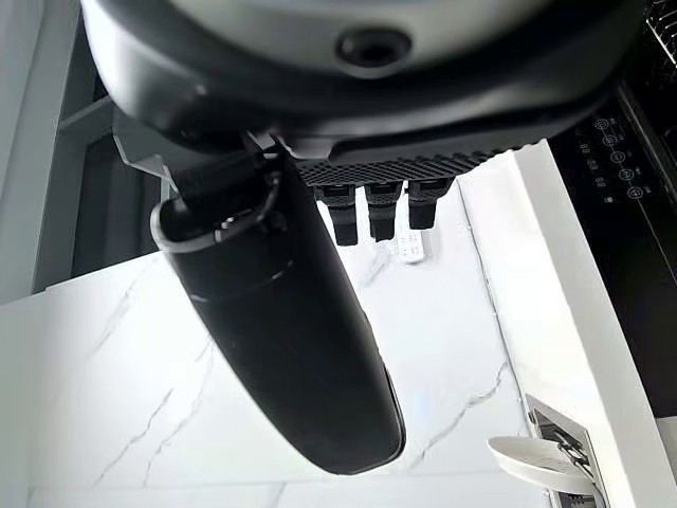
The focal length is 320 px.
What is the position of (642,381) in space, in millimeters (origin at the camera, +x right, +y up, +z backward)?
(297, -115, -309)

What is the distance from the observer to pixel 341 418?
77 mm

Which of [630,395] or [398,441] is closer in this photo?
[398,441]

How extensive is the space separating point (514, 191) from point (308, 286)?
398 millimetres

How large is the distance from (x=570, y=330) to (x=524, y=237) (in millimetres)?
118

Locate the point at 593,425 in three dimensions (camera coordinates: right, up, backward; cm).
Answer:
(25.3, -16.0, -31.4)

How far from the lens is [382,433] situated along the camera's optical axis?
8.5 centimetres

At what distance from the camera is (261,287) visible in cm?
6.1

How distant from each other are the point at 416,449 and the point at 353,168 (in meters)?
0.927

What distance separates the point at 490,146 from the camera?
0.060m

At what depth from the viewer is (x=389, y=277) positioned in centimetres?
96.3

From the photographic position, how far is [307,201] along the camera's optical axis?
0.063m

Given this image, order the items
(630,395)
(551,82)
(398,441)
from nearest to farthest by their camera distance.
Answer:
(551,82) → (398,441) → (630,395)

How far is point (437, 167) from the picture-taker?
7.4cm

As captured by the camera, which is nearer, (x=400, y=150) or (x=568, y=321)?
(x=400, y=150)

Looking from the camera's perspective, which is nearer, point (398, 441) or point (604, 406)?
point (398, 441)

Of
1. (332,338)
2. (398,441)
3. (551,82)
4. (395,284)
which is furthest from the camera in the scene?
(395,284)

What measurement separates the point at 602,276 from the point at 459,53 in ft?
1.315

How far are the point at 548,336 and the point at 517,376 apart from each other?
43.0cm

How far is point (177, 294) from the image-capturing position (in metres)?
1.226

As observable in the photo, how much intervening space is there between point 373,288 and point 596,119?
67.1 centimetres

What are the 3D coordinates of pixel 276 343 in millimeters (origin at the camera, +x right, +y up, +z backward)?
(-13, -16, -66)

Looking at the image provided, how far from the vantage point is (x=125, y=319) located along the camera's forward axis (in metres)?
1.302
